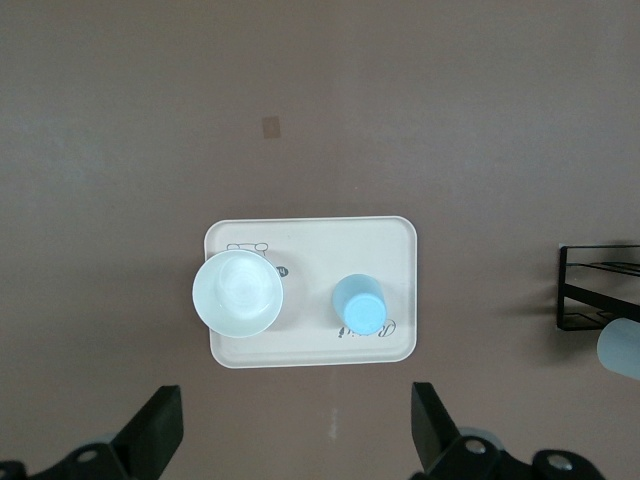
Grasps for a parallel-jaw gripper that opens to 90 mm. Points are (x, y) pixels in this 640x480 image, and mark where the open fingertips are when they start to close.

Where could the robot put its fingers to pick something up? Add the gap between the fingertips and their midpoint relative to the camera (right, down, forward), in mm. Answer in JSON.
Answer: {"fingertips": [[333, 317], [388, 290]], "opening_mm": 81, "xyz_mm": [51, 80, 518]}

